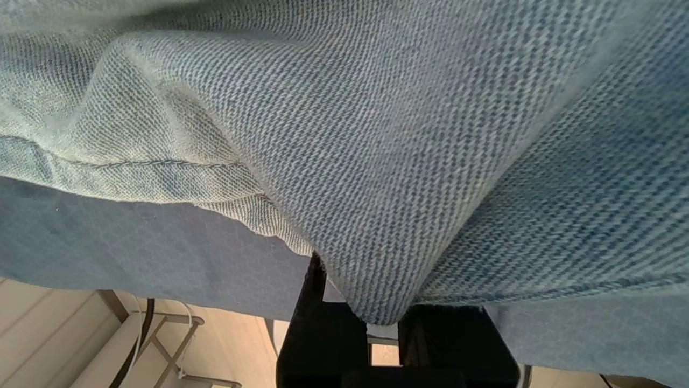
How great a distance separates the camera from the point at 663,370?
5.32 inches

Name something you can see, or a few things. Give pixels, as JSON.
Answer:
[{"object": "bed cover", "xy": [134, 242]}]

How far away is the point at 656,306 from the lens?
0.119m

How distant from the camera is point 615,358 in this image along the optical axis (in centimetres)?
14.2

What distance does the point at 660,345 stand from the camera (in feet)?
0.424

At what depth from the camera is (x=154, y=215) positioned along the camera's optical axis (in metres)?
0.159

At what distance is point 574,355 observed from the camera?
148 mm

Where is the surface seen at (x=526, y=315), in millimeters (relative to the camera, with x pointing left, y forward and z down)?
(-73, 141, 49)

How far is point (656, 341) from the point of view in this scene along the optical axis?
129 mm

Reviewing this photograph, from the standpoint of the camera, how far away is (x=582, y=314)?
0.434ft
